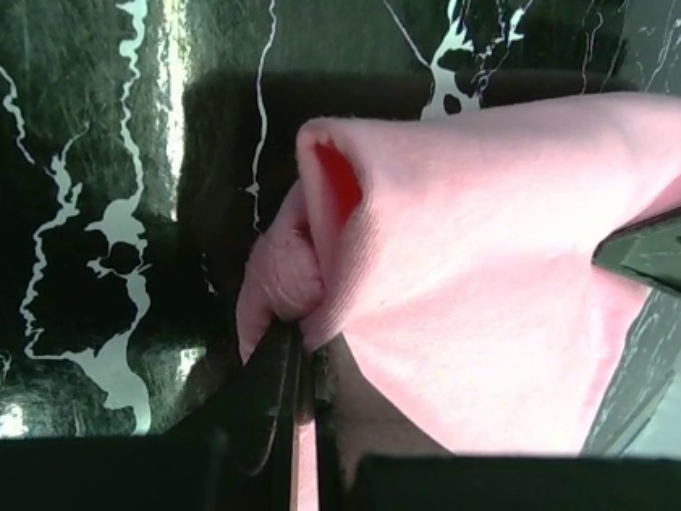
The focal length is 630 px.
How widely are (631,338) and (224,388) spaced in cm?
48.5

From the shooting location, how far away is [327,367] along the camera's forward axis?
0.363 feet

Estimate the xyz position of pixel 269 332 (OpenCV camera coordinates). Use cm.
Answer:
(-1.4, 1.5, 12.3)

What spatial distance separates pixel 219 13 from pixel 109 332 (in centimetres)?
6.0

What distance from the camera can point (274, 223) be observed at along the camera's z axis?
0.130 m

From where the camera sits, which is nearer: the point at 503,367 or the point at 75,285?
the point at 75,285

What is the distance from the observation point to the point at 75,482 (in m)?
0.036

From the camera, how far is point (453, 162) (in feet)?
0.461

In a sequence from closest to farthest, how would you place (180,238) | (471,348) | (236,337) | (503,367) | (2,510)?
(2,510)
(180,238)
(236,337)
(471,348)
(503,367)

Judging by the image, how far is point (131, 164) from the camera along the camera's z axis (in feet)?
0.336

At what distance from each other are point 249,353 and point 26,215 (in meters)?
0.043

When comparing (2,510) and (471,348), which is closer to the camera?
(2,510)

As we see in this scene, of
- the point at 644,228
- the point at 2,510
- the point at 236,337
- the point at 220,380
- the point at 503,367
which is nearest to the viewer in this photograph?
the point at 2,510

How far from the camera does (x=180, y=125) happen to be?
0.106 meters

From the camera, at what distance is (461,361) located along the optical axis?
0.646ft

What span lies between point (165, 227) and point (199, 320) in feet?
0.087

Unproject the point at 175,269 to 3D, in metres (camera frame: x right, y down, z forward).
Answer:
(-0.032, 0.003, 0.121)

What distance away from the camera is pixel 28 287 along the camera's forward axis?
0.326 feet

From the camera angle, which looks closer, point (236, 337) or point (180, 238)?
point (180, 238)

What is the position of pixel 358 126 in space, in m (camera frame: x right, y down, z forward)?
(0.003, -0.025, 0.121)

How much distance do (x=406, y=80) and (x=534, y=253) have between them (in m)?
0.084

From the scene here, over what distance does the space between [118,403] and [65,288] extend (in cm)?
3.3

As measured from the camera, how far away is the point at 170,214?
0.372 feet
